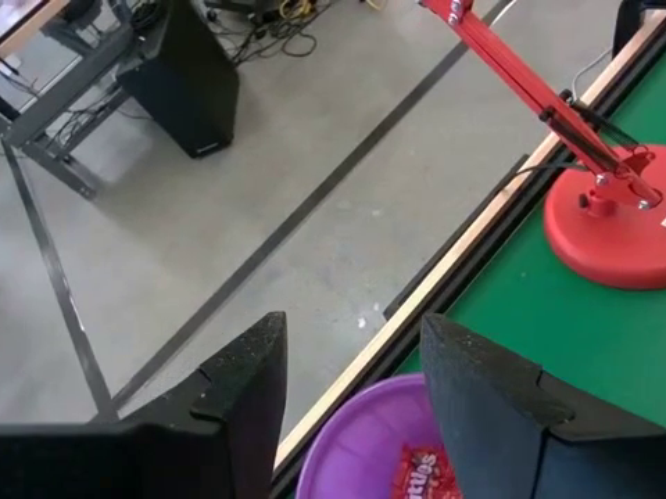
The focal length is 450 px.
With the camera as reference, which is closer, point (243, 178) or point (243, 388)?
point (243, 388)

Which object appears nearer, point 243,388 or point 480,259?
point 243,388

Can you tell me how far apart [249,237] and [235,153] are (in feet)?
1.96

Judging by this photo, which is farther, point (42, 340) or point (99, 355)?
point (42, 340)

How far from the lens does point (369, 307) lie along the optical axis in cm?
145.2

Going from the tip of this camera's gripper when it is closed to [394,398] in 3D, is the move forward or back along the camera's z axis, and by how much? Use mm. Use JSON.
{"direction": "forward", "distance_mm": 196}

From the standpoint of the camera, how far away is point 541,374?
75 millimetres

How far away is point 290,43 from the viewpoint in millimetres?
2594

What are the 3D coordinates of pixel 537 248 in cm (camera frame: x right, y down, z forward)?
(20.2, -0.1, 45.3)

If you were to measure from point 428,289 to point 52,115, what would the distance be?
2518 mm

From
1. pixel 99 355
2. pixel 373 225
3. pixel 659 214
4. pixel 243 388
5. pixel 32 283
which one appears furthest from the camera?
pixel 32 283

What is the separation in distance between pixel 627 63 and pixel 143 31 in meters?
2.13

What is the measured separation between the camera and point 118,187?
257.0 centimetres

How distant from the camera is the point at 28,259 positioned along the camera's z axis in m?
2.56

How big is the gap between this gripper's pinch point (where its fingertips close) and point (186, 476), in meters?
0.07

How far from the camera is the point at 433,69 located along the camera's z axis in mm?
1952

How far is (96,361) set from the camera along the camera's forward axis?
1.87m

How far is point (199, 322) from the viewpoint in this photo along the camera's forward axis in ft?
5.72

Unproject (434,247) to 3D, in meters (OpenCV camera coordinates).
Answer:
(0.327, -0.007, 1.468)

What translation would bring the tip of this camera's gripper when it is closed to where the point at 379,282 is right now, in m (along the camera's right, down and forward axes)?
(0.145, 0.087, 1.383)

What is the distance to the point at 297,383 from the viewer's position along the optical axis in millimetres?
1412

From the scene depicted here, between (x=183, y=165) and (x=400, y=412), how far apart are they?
231.7 centimetres

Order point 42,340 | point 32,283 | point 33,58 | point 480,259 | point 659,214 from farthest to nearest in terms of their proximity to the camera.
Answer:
point 33,58, point 32,283, point 42,340, point 480,259, point 659,214

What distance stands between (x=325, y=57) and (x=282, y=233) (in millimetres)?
1117

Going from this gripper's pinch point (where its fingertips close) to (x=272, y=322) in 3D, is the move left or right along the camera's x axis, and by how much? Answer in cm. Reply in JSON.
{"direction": "left", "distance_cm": 1.9}

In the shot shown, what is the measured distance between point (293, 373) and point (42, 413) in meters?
1.21

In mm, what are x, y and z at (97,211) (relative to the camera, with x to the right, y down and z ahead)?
(-1359, -221, 2530)
